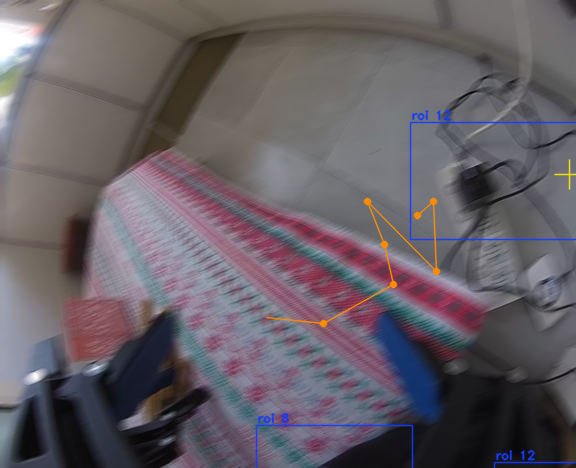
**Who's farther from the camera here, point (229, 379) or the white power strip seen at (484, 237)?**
The white power strip seen at (484, 237).

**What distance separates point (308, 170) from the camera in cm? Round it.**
About 47 cm.

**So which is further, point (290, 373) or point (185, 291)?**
Point (185, 291).

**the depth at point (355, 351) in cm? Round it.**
About 12 cm.

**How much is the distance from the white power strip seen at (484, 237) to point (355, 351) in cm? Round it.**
About 27 cm.

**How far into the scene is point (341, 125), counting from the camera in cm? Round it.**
About 44 cm.

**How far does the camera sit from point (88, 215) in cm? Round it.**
About 97 cm.

